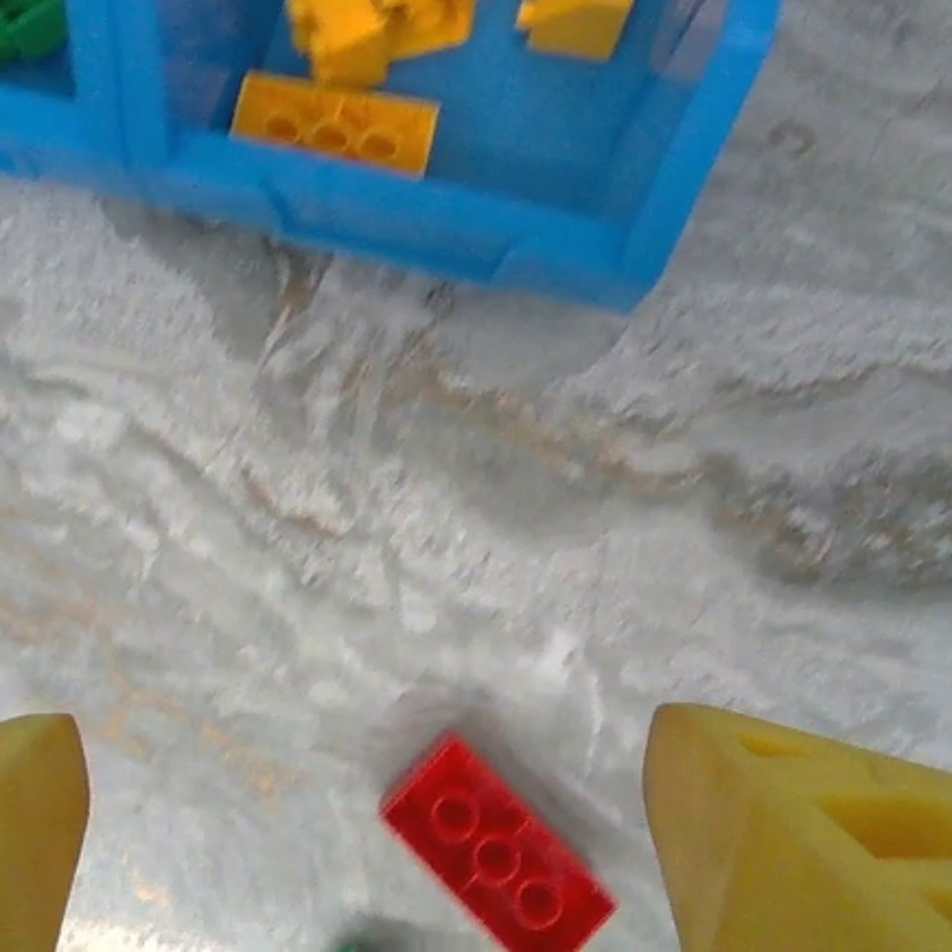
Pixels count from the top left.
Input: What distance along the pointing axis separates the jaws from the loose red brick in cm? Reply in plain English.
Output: 9.6 centimetres ahead.
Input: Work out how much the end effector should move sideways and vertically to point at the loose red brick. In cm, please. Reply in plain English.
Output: It needs 3.9 centimetres to the right and 14.4 centimetres down.
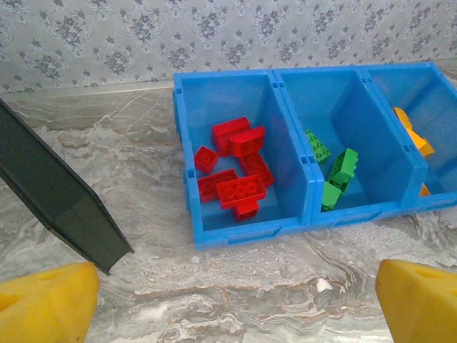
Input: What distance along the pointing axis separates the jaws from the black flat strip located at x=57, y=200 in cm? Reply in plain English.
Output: 12.4 centimetres ahead.
